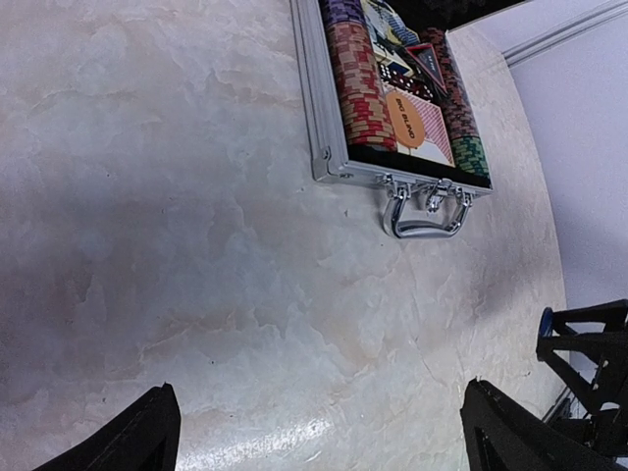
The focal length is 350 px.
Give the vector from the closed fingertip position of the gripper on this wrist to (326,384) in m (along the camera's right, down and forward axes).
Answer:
(0.006, 0.041, 0.107)

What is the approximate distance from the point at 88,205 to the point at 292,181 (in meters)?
0.122

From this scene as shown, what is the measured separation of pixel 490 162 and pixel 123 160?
41.8 centimetres

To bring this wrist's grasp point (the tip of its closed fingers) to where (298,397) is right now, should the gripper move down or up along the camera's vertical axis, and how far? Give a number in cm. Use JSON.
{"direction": "down", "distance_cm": 4.4}

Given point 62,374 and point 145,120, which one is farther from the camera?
point 145,120

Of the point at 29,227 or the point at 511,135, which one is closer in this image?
the point at 29,227

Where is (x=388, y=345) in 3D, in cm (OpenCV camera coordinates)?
(5.2, 7.9, 23.7)

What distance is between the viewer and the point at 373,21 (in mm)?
262

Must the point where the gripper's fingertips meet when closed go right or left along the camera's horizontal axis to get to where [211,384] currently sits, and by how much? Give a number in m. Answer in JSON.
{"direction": "left", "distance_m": 0.054}

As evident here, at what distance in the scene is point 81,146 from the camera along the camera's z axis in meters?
0.144

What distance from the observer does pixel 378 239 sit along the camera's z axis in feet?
0.826

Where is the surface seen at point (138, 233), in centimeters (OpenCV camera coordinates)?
(-8.7, -0.2, 15.6)

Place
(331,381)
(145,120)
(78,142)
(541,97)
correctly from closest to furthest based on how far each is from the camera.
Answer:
(78,142)
(145,120)
(331,381)
(541,97)

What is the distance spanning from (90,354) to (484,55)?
2.264 feet

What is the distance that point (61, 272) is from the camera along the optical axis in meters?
0.130

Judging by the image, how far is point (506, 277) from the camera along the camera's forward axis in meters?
0.375

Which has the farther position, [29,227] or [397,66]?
[397,66]

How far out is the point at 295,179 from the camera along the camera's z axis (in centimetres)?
21.9

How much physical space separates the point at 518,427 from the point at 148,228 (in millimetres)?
169

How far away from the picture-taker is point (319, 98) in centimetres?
21.9

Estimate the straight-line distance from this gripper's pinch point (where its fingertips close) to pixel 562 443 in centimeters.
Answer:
6.7

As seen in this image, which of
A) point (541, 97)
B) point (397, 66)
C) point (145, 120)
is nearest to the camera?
point (145, 120)

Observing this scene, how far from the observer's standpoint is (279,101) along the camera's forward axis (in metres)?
0.224

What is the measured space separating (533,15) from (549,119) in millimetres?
232

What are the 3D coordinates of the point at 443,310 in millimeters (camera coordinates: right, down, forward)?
(111, 65, 284)

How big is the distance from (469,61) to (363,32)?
341mm

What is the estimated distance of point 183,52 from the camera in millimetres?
188
